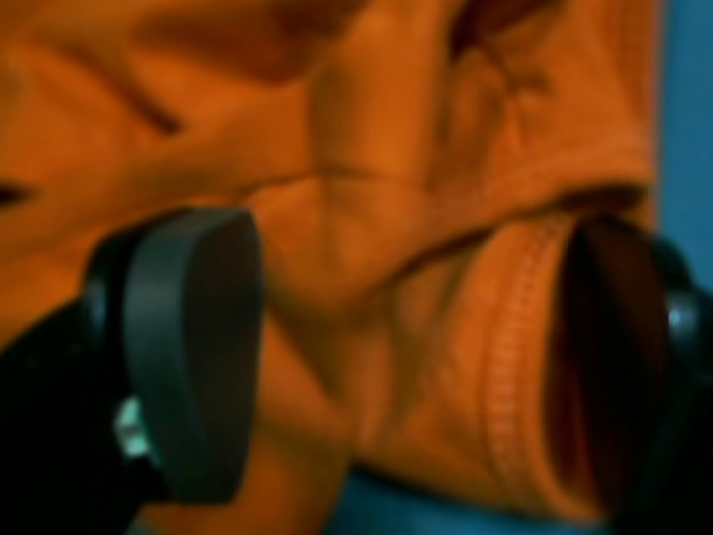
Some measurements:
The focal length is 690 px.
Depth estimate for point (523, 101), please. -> 104 millimeters
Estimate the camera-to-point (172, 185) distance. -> 135 millimeters
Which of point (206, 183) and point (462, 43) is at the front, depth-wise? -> point (462, 43)
